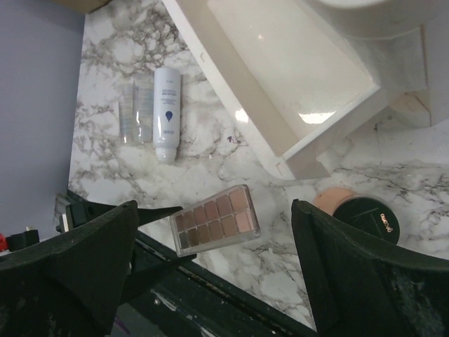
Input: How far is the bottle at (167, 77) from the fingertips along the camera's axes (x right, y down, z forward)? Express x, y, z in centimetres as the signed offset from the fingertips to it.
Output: (-9.0, -16.9, 29.2)
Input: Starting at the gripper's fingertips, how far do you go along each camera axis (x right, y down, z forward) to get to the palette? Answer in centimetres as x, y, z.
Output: (0.1, 3.2, 13.1)
